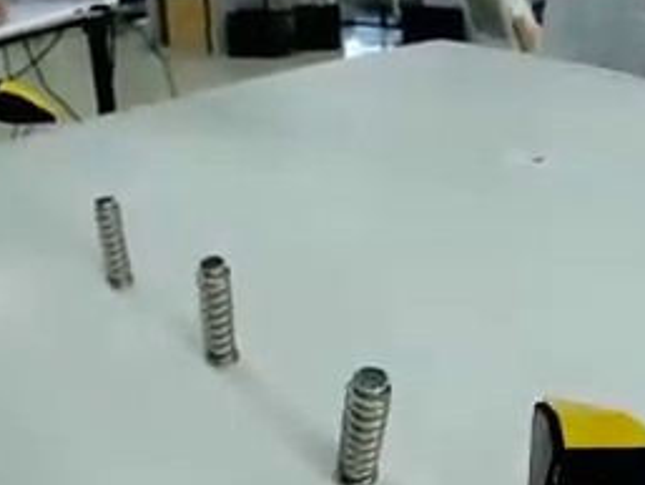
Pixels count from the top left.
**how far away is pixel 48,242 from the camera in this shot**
approx. 35.9 cm

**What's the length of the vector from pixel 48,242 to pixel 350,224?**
approx. 22.5 cm

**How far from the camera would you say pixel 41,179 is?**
approx. 46.4 cm

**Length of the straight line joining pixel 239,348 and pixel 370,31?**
approx. 525.5 cm

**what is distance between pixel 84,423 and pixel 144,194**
approx. 26.0 cm

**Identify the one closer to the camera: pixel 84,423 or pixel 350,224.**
pixel 84,423

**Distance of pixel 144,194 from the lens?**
approx. 43.6 cm

